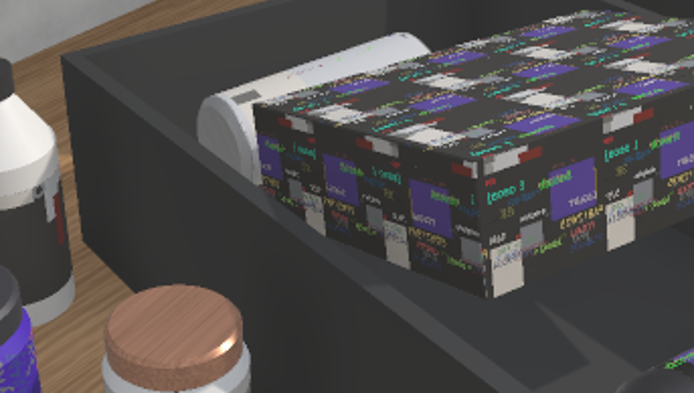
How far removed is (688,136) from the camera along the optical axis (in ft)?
1.71

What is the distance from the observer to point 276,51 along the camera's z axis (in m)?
0.73

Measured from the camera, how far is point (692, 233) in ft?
2.35

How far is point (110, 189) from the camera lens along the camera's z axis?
64.9 cm

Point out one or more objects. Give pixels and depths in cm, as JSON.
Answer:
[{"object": "box", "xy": [553, 140], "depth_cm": 47.5}, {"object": "bottle", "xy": [5, 187], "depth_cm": 59.1}]

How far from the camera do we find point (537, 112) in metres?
0.51

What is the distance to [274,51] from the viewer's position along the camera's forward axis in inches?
28.70
